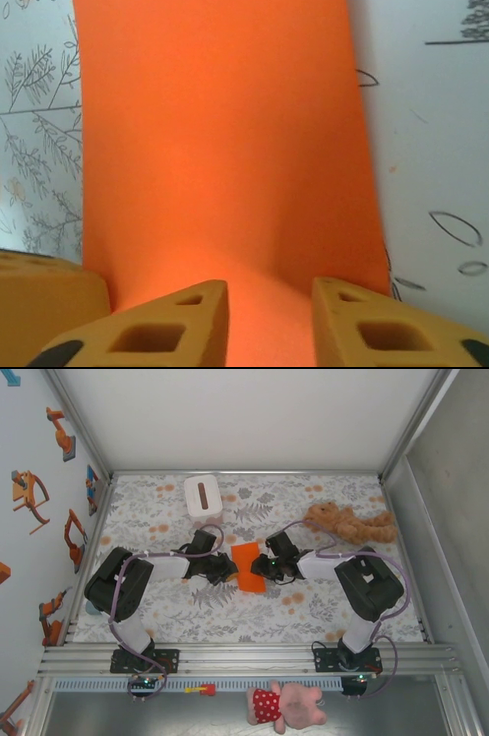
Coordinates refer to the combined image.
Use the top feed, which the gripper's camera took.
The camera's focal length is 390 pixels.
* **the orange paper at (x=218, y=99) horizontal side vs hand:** left
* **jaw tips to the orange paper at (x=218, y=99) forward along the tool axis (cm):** 2.9
